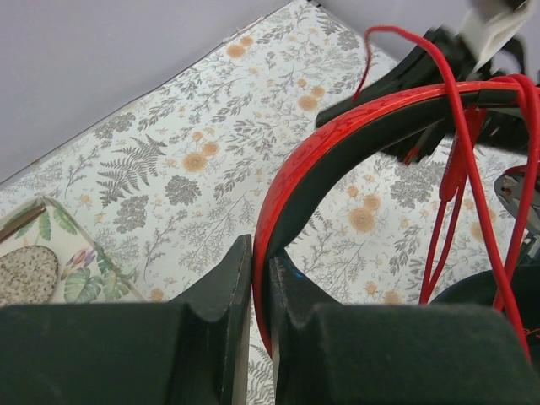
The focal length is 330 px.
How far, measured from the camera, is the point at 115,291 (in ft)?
1.61

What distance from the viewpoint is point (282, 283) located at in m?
0.09

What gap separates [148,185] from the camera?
574 mm

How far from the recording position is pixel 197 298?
0.08 meters

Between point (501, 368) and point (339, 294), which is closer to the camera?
point (501, 368)

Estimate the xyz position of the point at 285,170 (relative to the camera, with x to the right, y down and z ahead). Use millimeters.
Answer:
(8, -13, 122)

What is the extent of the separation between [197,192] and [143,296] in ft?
0.63

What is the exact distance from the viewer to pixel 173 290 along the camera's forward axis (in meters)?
0.51

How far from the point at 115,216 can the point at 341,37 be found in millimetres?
629

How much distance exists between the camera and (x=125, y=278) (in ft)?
1.64

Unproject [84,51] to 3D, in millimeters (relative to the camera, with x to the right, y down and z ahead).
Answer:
(-286, -248, 524)

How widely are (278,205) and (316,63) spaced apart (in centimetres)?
69.0

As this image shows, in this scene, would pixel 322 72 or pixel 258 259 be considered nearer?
pixel 258 259

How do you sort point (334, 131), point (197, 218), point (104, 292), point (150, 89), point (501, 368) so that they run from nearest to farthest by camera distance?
point (501, 368)
point (334, 131)
point (104, 292)
point (197, 218)
point (150, 89)

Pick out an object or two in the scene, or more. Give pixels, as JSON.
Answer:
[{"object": "red-edged band", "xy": [337, 143]}]

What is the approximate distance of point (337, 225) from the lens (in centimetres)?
57.0

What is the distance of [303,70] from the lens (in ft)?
2.33
